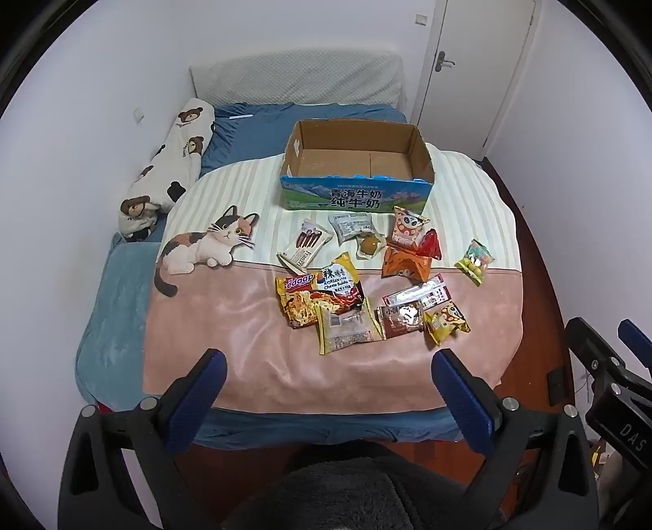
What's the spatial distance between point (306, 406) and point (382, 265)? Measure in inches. About 13.9 inches.
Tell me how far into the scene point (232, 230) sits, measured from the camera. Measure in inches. About 22.4 inches.
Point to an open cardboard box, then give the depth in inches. (355, 163), 26.7 inches
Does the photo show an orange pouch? Yes.
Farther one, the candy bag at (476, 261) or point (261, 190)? Point (261, 190).
